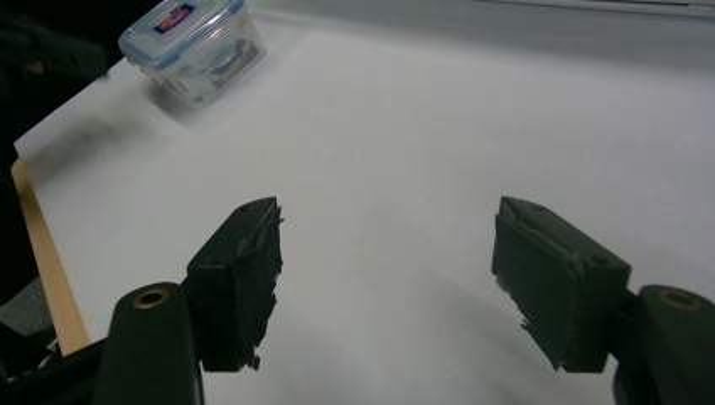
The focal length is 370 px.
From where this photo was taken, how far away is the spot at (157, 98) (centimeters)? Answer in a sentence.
The depth of the spot at (157, 98) is 34.4 centimeters.
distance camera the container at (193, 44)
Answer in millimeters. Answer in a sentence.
The container at (193, 44) is at a depth of 271 millimeters.
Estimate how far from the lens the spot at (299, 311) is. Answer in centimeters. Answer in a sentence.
In this image, the depth of the spot at (299, 311) is roughly 17.1 centimeters.
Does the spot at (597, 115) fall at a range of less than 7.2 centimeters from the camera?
Nope.
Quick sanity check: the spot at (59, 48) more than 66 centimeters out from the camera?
Nope.
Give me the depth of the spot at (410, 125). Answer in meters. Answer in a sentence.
The estimated depth of the spot at (410, 125) from the camera is 0.210 meters.
